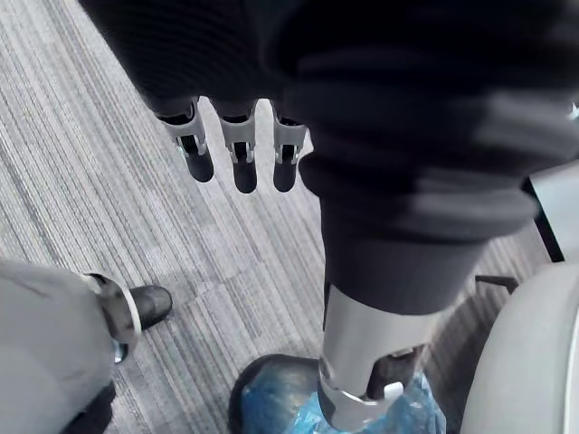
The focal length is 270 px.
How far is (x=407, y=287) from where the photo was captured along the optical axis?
66 mm

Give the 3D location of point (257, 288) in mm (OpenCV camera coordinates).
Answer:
(-74, 119, 515)

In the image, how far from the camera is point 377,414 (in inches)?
4.03

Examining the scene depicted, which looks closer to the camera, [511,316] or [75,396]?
[75,396]

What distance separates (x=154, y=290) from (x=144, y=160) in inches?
8.78

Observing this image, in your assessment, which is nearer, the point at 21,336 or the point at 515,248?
the point at 21,336

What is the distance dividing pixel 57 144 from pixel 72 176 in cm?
5.7

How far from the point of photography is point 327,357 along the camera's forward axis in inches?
3.68

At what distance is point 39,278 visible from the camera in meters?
0.152

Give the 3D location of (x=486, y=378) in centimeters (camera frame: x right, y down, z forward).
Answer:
(38.9, 31.3, 55.9)

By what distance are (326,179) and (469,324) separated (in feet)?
3.123

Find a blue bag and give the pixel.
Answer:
(289, 412)

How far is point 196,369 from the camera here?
444 mm

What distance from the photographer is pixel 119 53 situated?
6.6cm

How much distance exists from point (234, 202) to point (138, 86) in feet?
1.514

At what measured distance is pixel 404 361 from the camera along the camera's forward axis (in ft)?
0.272

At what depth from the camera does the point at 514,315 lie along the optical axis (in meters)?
0.635

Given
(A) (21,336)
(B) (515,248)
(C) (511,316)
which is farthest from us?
(B) (515,248)
